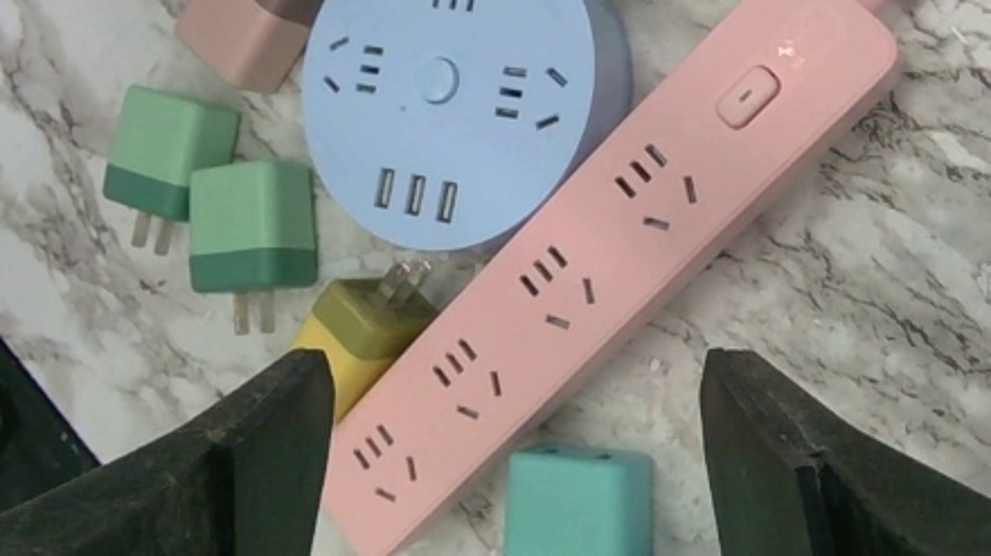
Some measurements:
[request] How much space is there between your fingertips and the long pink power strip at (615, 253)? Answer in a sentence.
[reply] The Euclidean distance from the gripper fingertips to the long pink power strip at (615, 253) is 137 millimetres.
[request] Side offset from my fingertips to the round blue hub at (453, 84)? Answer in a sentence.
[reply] Measured sideways from the fingers, the position of the round blue hub at (453, 84) is 26 millimetres left.
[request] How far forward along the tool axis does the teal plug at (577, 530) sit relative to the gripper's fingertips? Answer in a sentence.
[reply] The teal plug at (577, 530) lies ahead of the gripper tips, along the gripper axis, by 39 millimetres.
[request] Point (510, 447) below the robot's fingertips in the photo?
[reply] Yes.
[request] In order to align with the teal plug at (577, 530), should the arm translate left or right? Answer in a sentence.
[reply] Relative to the end effector, the teal plug at (577, 530) falls on the right.
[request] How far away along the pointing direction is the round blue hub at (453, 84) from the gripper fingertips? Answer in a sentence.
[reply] In the pointing direction, the distance still to close between the jaws and the round blue hub at (453, 84) is 154 millimetres.
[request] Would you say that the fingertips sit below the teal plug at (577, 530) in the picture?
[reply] No.
